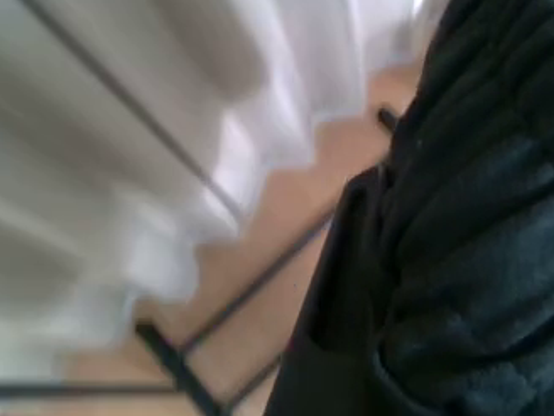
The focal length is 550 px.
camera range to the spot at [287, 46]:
45.9 inches
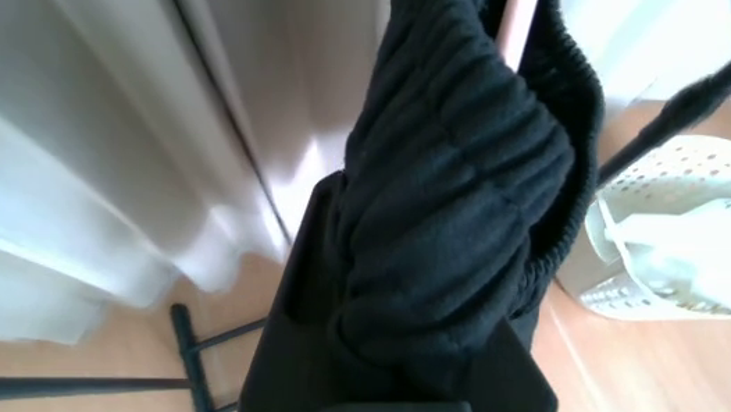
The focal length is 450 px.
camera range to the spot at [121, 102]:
22.5 inches
